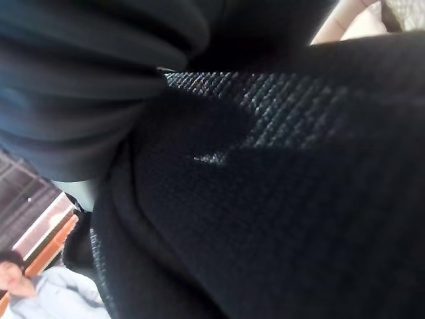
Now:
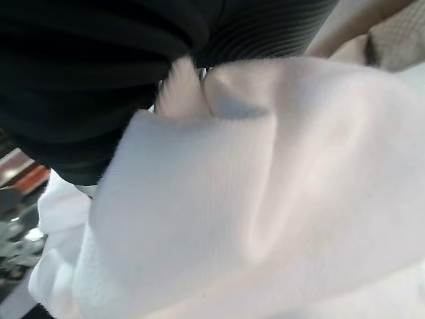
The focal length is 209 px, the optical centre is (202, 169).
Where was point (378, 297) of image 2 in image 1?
out of view
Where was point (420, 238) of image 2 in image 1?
out of view
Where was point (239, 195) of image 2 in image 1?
out of view
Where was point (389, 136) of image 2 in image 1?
out of view
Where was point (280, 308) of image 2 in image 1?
out of view
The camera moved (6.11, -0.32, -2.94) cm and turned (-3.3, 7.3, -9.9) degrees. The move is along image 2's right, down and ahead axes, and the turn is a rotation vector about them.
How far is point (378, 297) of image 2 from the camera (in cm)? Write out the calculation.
Same point in image 1: out of view, so can't triangulate
Estimated depth ≈ 10.6 cm
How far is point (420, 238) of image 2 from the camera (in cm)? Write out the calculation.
Same point in image 1: out of view, so can't triangulate
Estimated depth ≈ 8.1 cm
